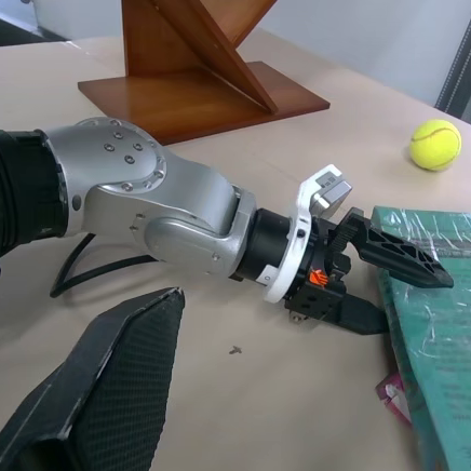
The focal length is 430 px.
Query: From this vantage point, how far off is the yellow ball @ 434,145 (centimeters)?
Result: 50.0
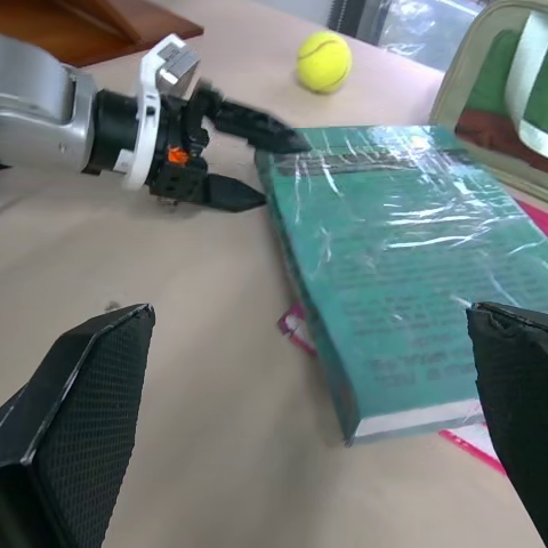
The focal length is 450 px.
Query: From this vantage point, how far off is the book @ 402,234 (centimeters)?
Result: 28.4
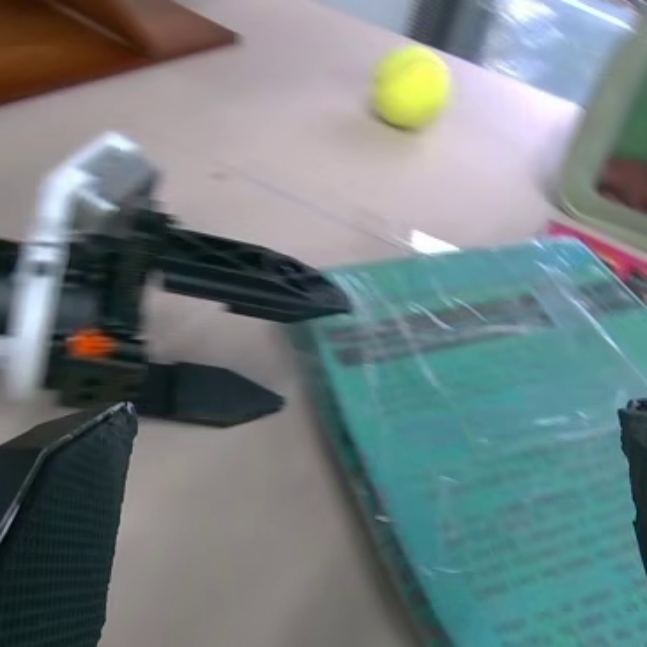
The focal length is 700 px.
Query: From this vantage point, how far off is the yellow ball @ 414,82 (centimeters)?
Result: 52.3
